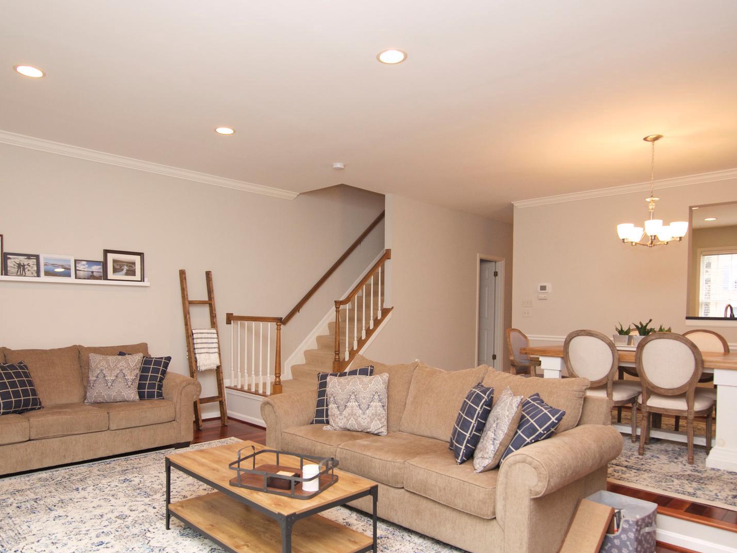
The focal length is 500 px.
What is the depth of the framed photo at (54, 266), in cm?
489.9
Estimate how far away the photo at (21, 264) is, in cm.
470.2
